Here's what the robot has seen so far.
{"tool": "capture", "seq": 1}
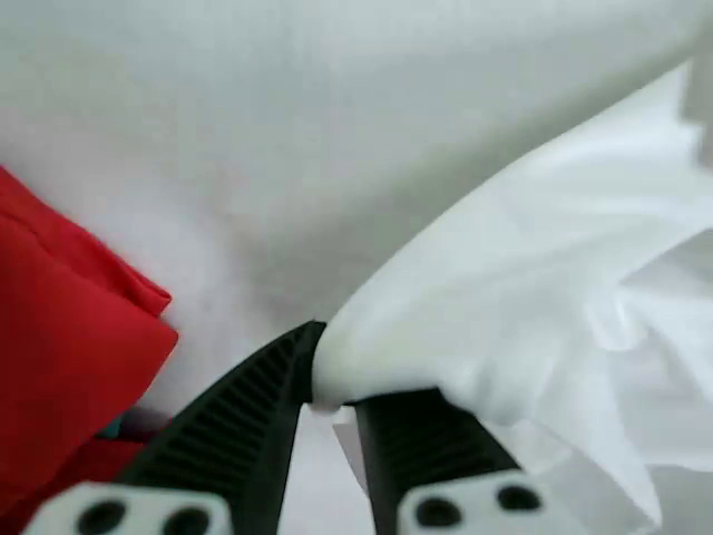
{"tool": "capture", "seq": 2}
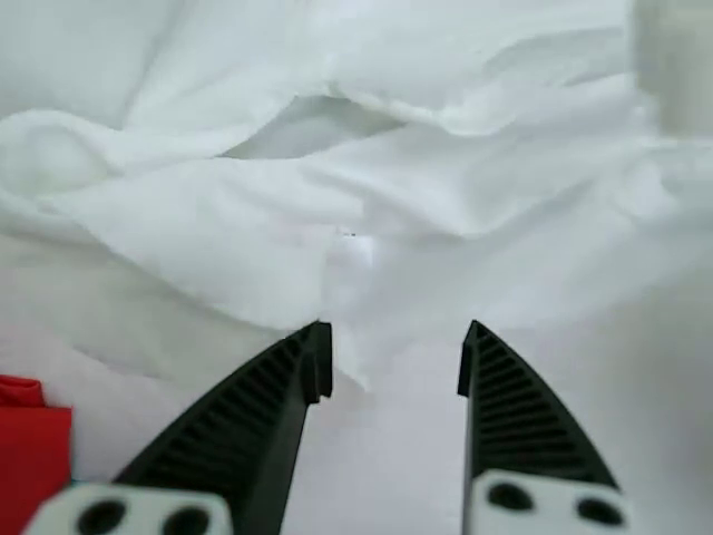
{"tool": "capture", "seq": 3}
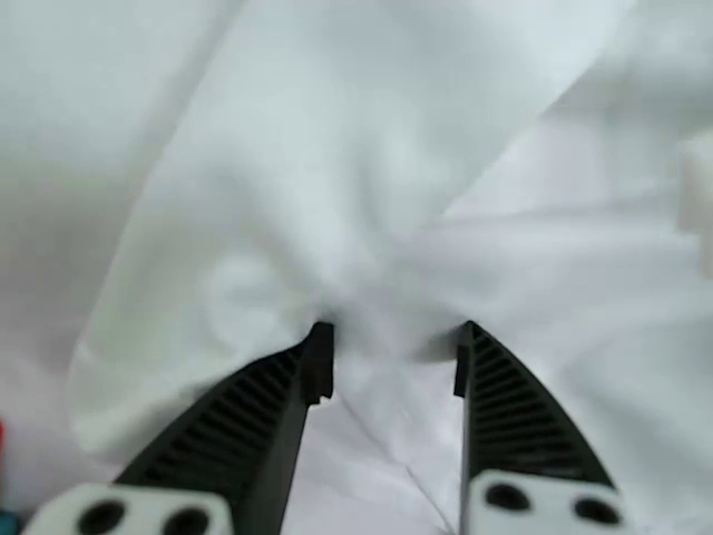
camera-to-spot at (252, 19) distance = 86 mm.
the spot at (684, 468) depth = 161 mm.
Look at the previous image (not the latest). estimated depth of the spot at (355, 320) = 181 mm.
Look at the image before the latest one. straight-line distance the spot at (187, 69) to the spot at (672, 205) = 158 mm.
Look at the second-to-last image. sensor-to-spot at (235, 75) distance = 146 mm.
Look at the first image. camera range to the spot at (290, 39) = 153 mm.
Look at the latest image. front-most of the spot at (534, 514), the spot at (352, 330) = The spot at (534, 514).
